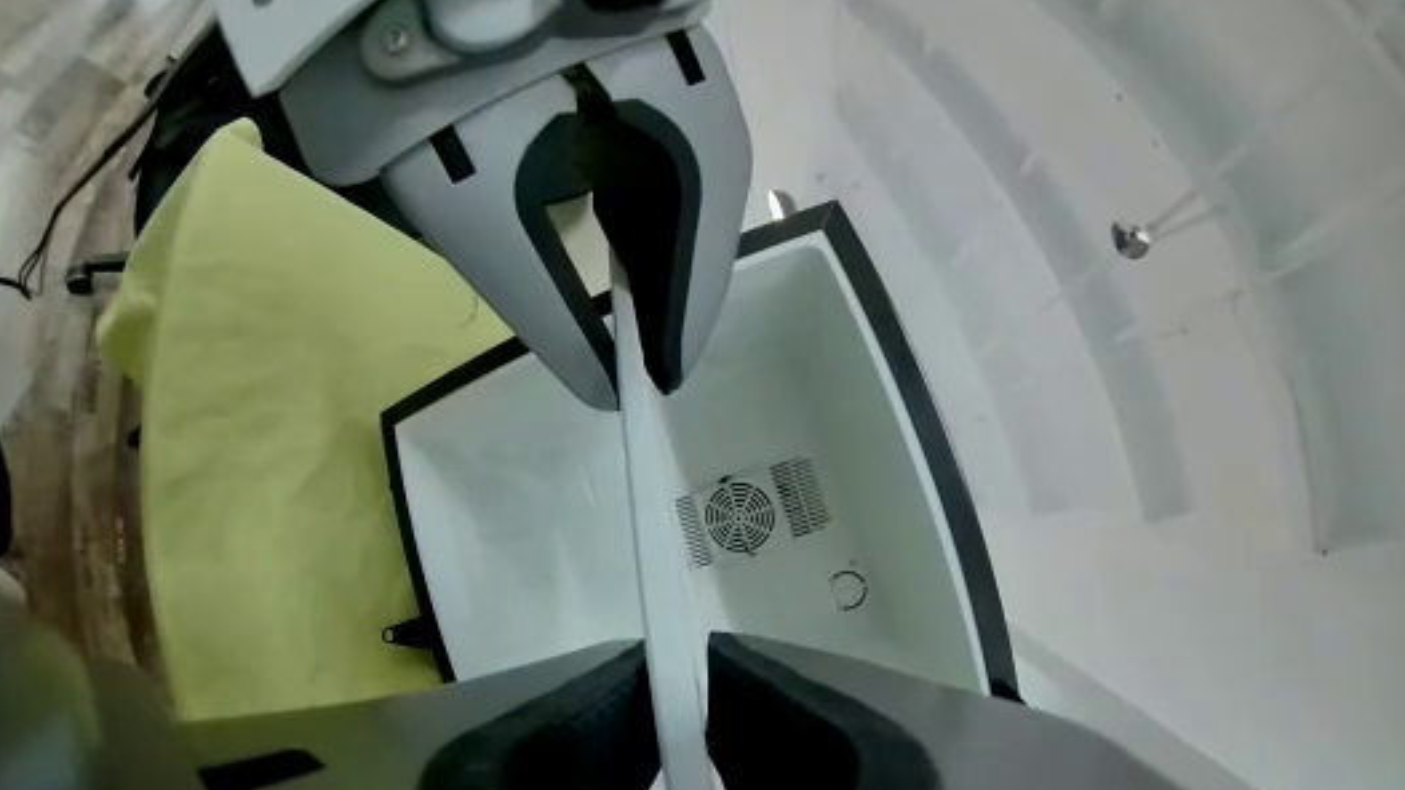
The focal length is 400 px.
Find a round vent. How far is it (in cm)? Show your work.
Location: (738, 511)
Endpoints: (739, 481), (739, 551)
Span in pixels = 551 - 481 = 70 px
Real span ~ 8.2 cm
Distance from the camera = focal length * real span / span in pixels = 400 * 8.2 / 70 = 46.9 cm
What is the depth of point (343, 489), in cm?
30.1
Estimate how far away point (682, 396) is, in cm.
49.6
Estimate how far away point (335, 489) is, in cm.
29.3
